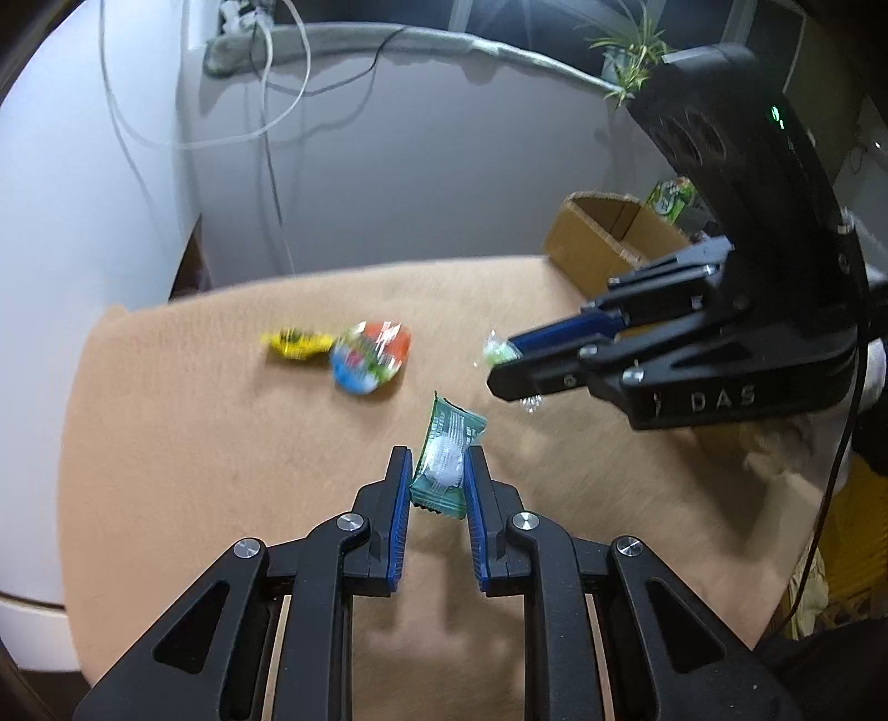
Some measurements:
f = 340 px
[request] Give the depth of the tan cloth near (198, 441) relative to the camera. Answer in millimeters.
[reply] It's 152 millimeters away.
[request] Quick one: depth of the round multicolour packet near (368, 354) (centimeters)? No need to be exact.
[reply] That's 18 centimeters.
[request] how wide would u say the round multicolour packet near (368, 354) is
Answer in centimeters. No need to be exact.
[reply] roughly 5 centimeters
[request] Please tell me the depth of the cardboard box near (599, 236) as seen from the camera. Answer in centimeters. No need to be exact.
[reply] Looks like 23 centimeters.
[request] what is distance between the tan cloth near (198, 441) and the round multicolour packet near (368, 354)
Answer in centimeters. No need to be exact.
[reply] I get 11 centimeters.
